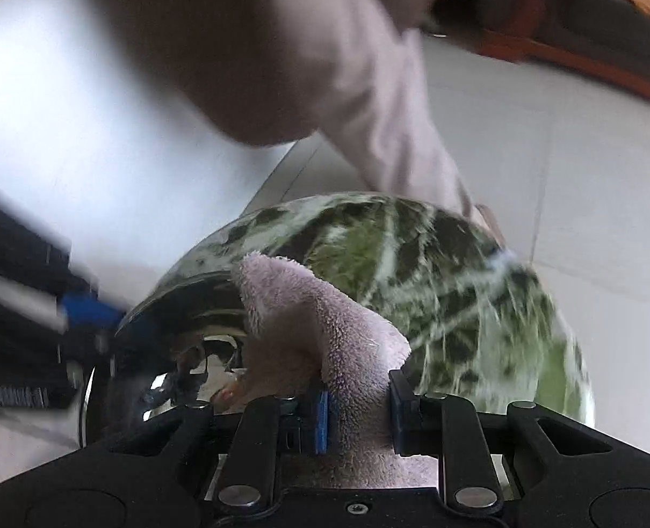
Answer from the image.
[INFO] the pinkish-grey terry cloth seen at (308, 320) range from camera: 5.4 inches.
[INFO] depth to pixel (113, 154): 21.4 inches.
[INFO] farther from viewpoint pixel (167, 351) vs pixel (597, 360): Pixel (597, 360).
